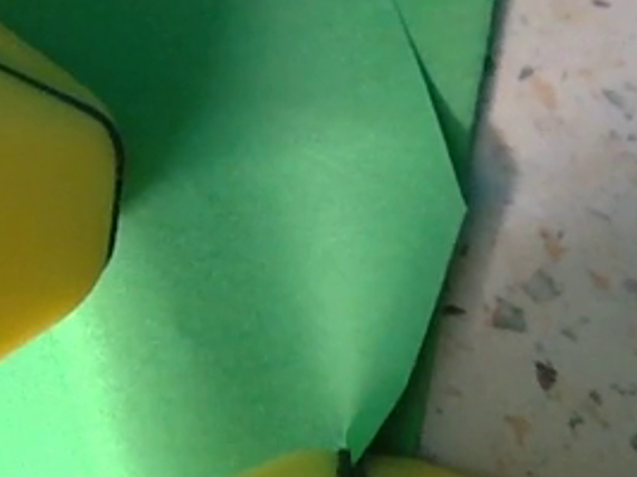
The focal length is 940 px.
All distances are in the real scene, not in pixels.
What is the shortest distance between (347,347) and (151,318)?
2.5 cm

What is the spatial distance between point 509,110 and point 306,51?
1.8 centimetres

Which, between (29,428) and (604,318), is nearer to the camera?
(604,318)

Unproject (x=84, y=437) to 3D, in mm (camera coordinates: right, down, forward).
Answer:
(-29, 25, 120)

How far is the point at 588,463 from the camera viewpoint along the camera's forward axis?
3.10 inches

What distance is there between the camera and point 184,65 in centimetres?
8.8

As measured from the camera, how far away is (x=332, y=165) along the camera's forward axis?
0.082 meters

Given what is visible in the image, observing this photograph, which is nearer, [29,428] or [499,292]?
[499,292]

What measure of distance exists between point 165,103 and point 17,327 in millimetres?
29

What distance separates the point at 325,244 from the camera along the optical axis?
3.35 inches

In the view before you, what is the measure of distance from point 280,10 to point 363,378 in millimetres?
35

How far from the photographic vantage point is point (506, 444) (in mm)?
83

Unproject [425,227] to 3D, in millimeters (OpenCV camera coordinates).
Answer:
(9, -1, 79)

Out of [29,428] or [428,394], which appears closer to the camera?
[428,394]

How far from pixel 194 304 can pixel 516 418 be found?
3.5 centimetres

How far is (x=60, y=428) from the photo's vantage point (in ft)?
0.403

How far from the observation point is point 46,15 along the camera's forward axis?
9.7 centimetres

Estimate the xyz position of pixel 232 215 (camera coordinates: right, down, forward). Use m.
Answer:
(-0.008, -0.002, 0.090)

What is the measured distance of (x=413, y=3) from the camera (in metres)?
0.072

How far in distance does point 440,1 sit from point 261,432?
5.0 cm

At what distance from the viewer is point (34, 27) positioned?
0.326 feet
